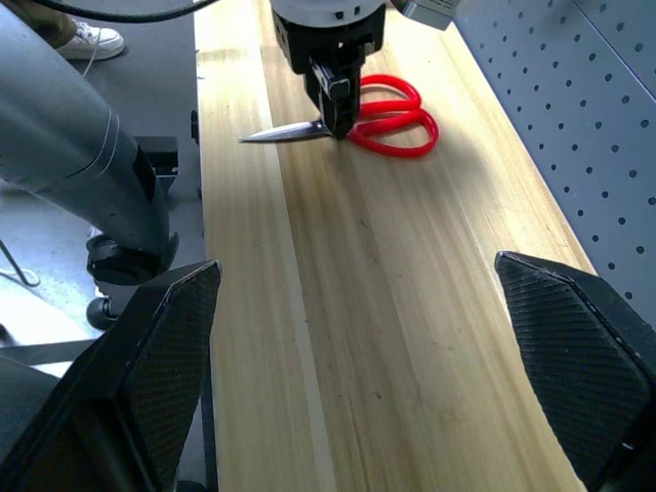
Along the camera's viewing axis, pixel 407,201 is 31 centimeters out.
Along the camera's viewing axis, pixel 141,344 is 6 centimeters out.
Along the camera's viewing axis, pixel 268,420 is 21 centimeters out.
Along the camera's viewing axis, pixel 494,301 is 28 centimeters out.
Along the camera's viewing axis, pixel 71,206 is 37 centimeters out.
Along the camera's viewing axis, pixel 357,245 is 27 centimeters out.
